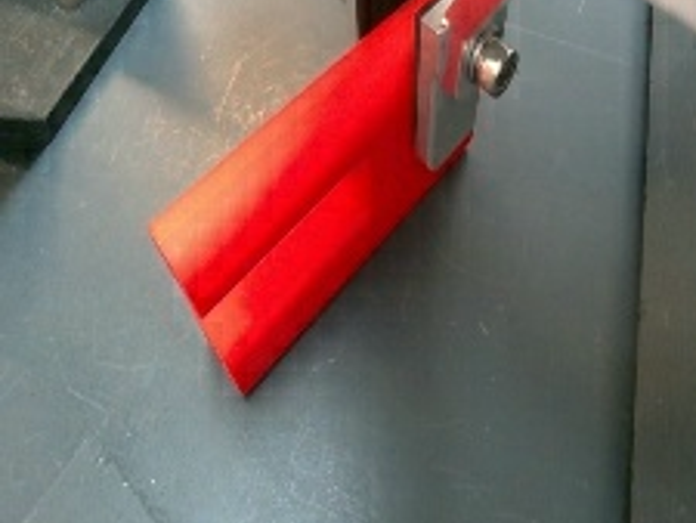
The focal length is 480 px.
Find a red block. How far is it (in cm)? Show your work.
Location: (270, 236)
Edges: (287, 107), (393, 228)
Apparent size = sqrt((393 - 287)^2 + (228 - 107)^2) = 161 px
Physical size ≈ 4.6 cm
Depth = focal length * physical size / apparent size = 480 * 4.6 / 161 = 13.7 cm
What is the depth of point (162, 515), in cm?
12.4
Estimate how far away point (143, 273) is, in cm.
15.3
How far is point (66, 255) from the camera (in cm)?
15.5
